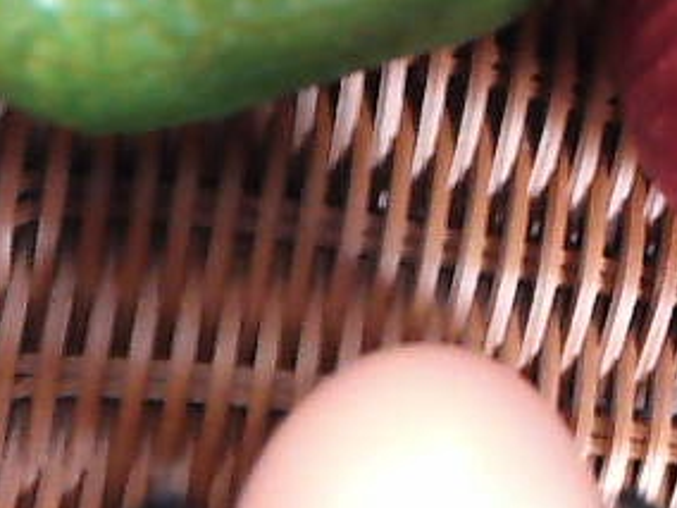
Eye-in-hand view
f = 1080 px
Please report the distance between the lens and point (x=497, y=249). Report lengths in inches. approximately 5.5 inches
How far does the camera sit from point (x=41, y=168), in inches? approximately 5.3 inches
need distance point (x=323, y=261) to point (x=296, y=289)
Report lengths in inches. approximately 0.2 inches
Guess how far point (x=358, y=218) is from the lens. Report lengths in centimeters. approximately 13.7 centimeters
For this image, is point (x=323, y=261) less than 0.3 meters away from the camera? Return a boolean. true
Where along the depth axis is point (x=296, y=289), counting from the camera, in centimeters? approximately 13.7 centimeters
